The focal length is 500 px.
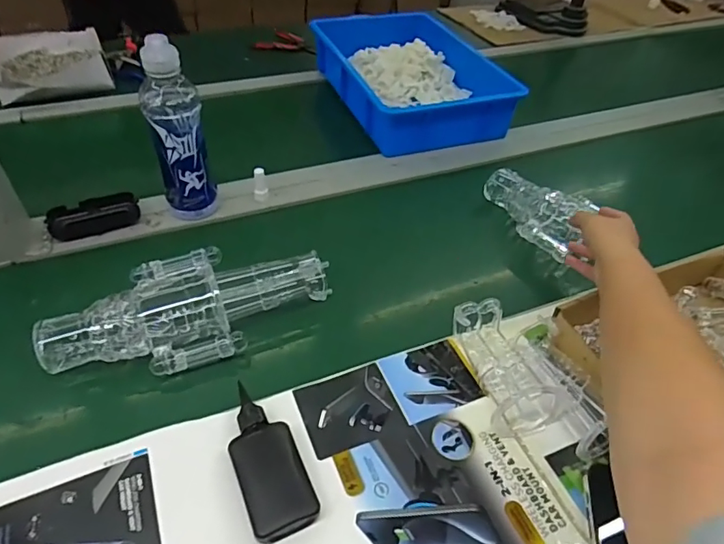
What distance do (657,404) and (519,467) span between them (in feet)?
0.632

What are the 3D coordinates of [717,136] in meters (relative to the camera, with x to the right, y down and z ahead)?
(0.788, -0.301, 1.092)

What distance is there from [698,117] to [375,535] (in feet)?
3.681

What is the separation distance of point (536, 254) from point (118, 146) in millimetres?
793

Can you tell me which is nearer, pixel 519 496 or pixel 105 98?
pixel 519 496

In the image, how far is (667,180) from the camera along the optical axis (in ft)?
3.609

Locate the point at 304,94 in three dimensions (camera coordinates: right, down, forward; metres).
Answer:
(-0.117, -0.361, 1.004)

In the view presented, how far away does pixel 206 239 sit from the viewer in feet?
2.241

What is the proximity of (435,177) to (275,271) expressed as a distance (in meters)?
0.328

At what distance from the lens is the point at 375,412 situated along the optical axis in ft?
1.613

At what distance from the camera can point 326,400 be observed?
1.635 feet

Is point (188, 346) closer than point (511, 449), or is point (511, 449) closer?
point (511, 449)

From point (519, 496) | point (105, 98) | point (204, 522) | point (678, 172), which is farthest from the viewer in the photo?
point (678, 172)

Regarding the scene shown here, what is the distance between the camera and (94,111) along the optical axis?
91.9 cm

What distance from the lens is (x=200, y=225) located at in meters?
0.696

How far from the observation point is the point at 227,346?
0.525 metres

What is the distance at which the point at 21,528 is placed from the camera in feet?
1.315

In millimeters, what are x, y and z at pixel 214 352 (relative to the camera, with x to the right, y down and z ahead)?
(-156, 85, 525)

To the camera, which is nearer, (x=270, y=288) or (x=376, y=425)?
(x=376, y=425)

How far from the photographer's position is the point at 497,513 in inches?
16.91

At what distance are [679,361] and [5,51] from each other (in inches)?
46.57

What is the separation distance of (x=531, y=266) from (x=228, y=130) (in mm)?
621

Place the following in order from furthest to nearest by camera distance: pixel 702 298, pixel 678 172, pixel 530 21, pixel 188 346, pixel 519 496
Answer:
1. pixel 530 21
2. pixel 678 172
3. pixel 702 298
4. pixel 188 346
5. pixel 519 496
